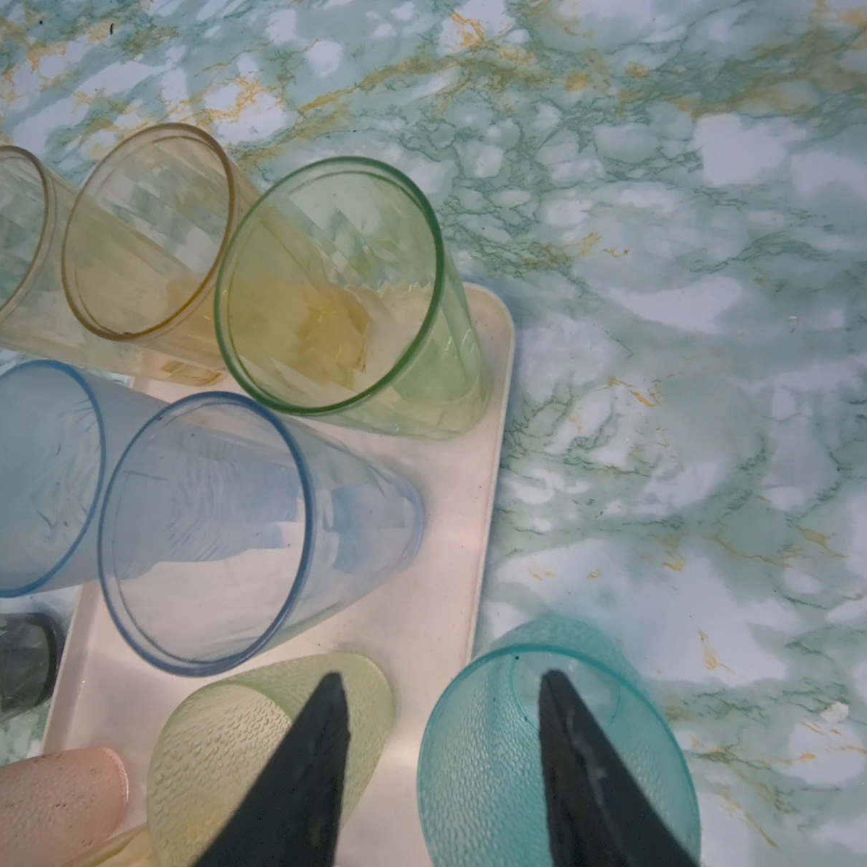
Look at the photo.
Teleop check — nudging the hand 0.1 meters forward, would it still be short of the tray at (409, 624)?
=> Yes
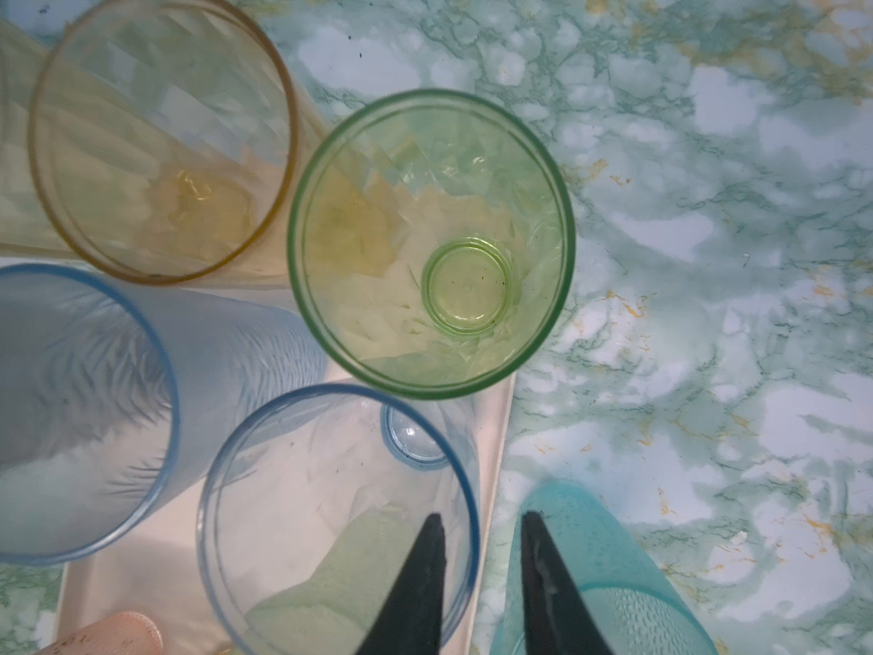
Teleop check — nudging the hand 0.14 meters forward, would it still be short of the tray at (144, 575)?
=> No
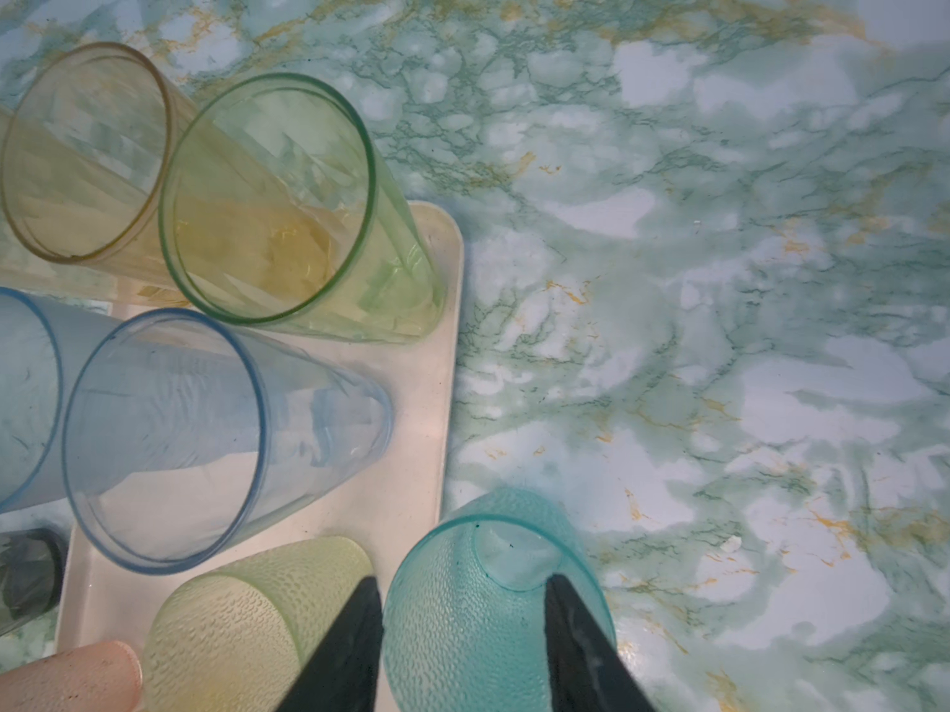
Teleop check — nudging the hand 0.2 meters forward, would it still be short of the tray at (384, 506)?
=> No
